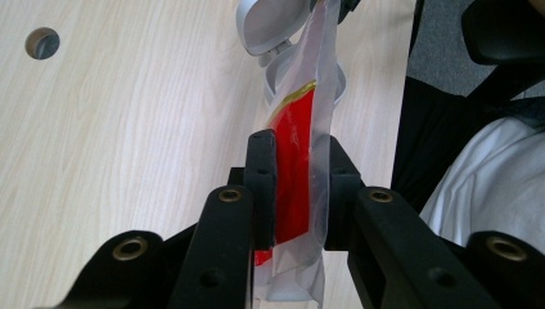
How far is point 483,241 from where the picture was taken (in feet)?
0.207

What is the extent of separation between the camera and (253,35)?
244 millimetres

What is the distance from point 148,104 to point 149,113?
0.043 feet

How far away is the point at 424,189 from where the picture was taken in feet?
1.440

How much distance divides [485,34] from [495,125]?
0.146 meters

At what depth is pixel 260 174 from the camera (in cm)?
8.5

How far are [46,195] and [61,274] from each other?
10.4 cm

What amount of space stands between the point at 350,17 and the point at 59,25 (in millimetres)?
420

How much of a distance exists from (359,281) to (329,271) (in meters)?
0.296

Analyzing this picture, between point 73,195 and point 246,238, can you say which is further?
point 73,195

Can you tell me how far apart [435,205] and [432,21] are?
0.965 metres

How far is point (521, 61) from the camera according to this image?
334 mm

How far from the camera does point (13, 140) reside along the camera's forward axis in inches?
14.77

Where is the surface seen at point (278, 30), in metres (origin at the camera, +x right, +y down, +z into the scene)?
(0.005, -0.117, 0.262)

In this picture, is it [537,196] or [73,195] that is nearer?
[537,196]

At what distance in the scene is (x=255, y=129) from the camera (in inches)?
14.81

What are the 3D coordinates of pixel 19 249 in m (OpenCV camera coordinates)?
(-0.322, 0.120, 0.353)

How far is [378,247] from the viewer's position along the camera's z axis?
2.55 inches

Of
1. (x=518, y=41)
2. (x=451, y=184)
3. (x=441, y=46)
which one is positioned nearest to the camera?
(x=518, y=41)

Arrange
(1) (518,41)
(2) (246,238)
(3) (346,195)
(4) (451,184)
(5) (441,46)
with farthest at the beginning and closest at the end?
1. (5) (441,46)
2. (4) (451,184)
3. (1) (518,41)
4. (3) (346,195)
5. (2) (246,238)

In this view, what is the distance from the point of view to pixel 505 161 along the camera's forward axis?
0.363m

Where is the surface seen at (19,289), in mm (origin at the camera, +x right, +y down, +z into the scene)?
(-315, 167, 346)

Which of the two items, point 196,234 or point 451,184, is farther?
point 451,184
